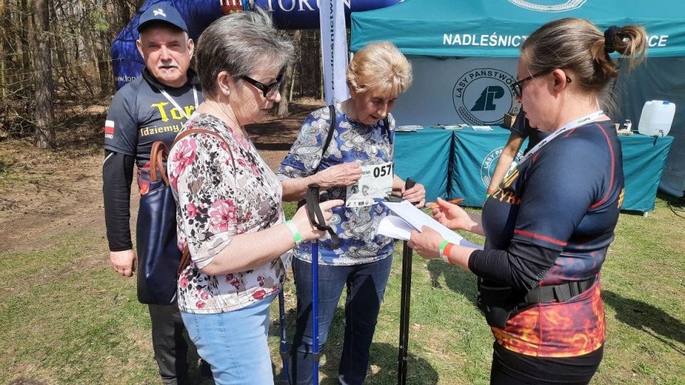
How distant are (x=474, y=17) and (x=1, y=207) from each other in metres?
7.10

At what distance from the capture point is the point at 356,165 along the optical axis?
199 centimetres

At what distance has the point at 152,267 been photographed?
1.45 metres

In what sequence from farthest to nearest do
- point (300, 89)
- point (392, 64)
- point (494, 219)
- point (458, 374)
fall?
point (300, 89) → point (458, 374) → point (392, 64) → point (494, 219)

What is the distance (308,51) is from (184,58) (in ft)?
69.9

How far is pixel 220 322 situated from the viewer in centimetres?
137

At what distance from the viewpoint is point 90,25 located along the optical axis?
10297 millimetres

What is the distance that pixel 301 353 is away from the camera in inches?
85.0

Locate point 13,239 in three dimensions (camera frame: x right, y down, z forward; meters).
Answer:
(-3.91, 0.56, 5.13)

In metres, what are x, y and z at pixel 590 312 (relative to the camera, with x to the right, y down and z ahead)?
(0.76, 0.37, 1.32)

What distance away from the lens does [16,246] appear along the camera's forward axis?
195 inches

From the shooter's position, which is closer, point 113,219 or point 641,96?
point 113,219

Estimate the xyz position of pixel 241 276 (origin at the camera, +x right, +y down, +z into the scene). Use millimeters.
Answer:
(-321, 267, 1373)

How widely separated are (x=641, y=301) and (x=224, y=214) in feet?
13.4

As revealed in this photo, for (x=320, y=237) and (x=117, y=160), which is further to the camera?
(x=117, y=160)

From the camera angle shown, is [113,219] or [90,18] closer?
[113,219]

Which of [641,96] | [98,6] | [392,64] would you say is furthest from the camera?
[98,6]

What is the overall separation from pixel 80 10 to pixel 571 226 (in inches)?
491

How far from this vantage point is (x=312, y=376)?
7.17 ft

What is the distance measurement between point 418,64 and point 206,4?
3.69 meters

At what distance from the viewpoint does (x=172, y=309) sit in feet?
7.46

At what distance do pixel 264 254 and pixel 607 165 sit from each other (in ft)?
3.25

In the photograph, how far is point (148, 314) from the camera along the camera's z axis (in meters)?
3.48
